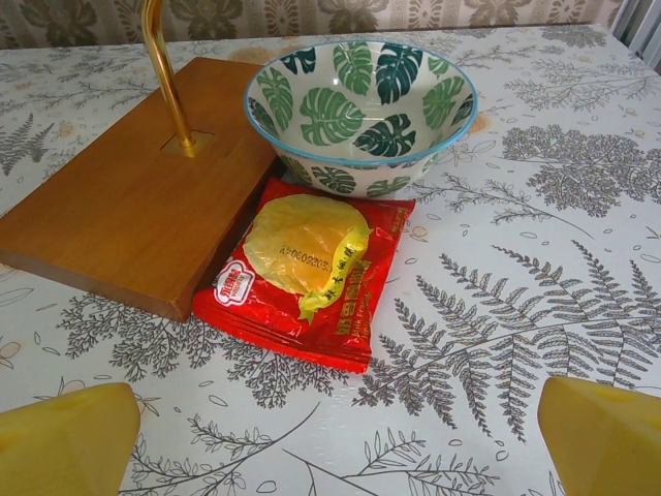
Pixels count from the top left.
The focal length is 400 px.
Input: Tell me the distance from the viewpoint to the leaf-patterned bowl seen at (362, 103). In meters, please. Digits only.
Output: 0.265
Input: Could you estimate how far the red snack packet seen at (305, 271) is from the camera? In meters, please. Digits only.
Output: 0.184
Input: Estimate the real-world distance between the gold rod seen at (165, 72) and the leaf-patterned bowl seen at (362, 103). In meters, please. Digits only.
Output: 0.120
Input: The surface at (350, 300) and the surface at (477, 273): distance? In meters, please. Digits only.
Output: 0.070
Input: How far are the red snack packet seen at (305, 271) and the surface at (379, 256) from each other? In meters, please. Digits only.
Output: 0.036
Input: Taking depth into account, what's the distance between the surface at (53, 121) and the surface at (179, 261)? In meters, please. Digits only.
Output: 0.210
Input: Find the real distance, not the image one, between the surface at (484, 129) and the surface at (172, 177). In meters, please. Digits only.
Output: 0.210
Input: Need the closer of the gold rod seen at (165, 72) and the surface at (484, 129) to the camera.
Output: gold rod seen at (165, 72)
